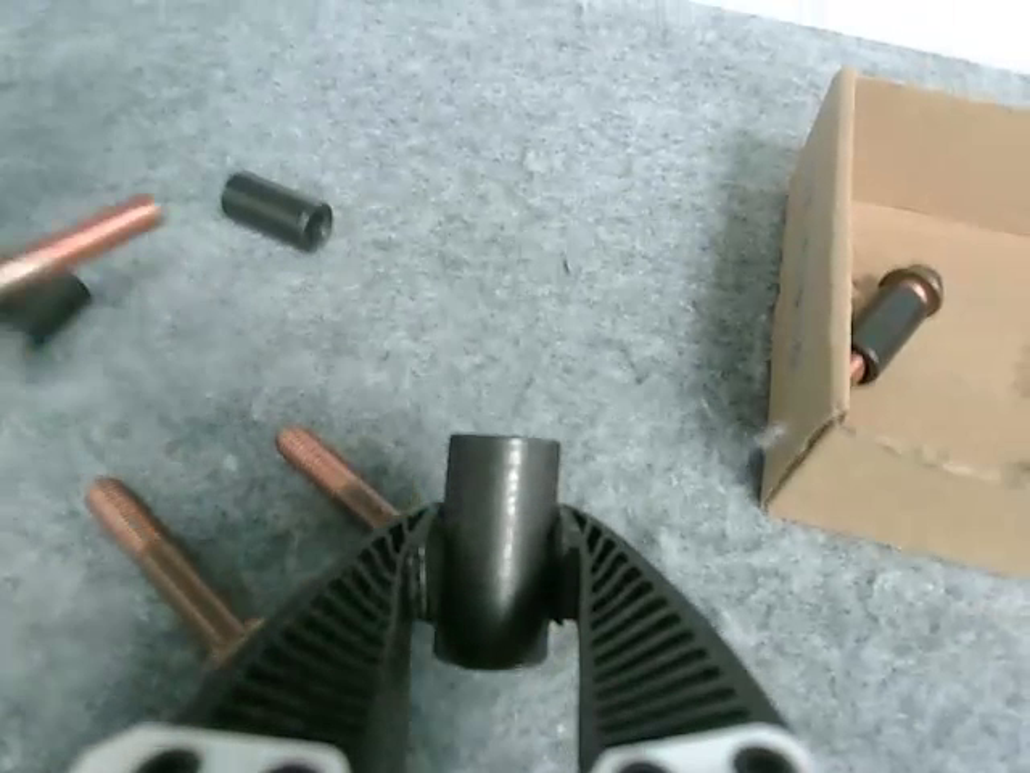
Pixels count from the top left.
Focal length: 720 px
[request] Width across the black metal sleeve at pixel (x=255, y=202), please. Measure in cm.
[reply] Maybe 1.6 centimeters.
[request] closer to camera: the black metal sleeve at pixel (x=255, y=202) or the bolt at pixel (x=140, y=535)?
[reply] That would be the bolt.
